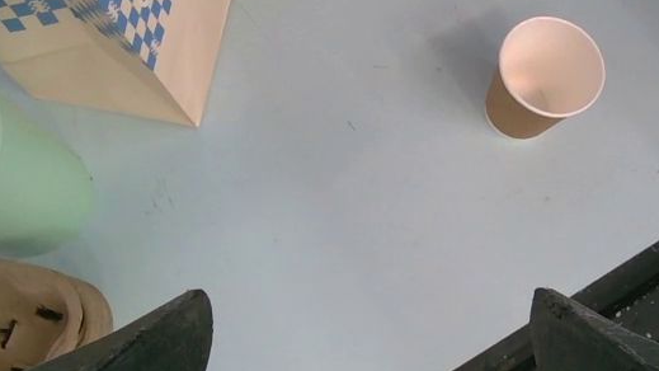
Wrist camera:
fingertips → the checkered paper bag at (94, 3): 29.6 cm
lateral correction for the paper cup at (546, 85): right 16.3 cm
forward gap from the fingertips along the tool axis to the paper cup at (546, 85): 35.3 cm
